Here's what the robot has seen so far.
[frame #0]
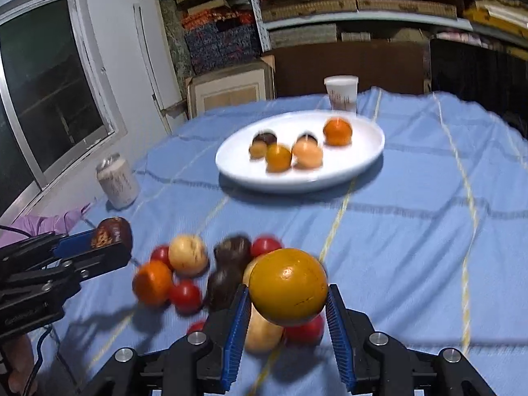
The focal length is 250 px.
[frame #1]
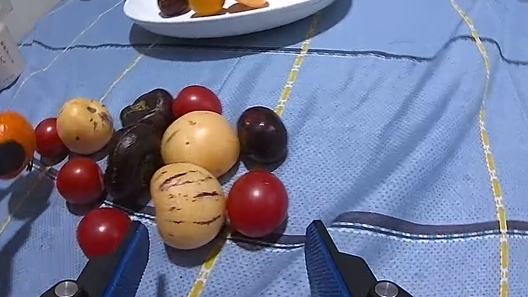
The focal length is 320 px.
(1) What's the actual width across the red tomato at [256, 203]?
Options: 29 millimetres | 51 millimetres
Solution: 29 millimetres
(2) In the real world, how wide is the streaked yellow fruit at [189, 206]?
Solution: 32 millimetres.
